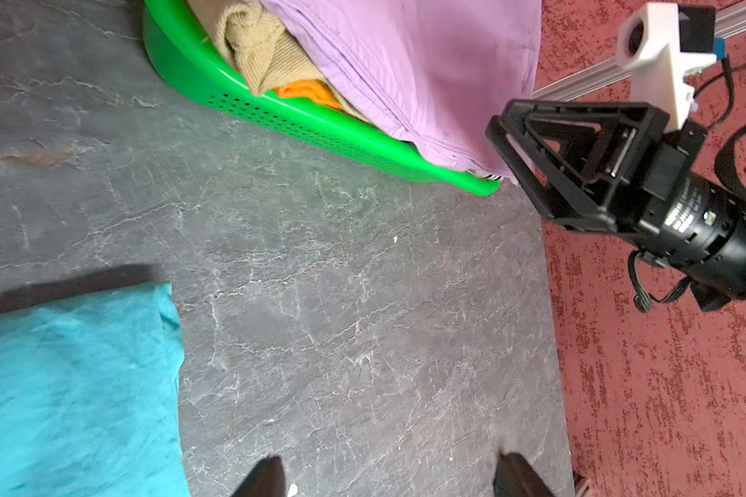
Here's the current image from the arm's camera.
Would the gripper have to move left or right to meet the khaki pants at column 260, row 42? left
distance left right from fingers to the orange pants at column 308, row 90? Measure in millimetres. 53 left
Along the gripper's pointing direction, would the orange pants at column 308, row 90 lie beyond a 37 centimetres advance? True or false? False
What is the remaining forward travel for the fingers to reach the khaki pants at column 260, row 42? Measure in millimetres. 160
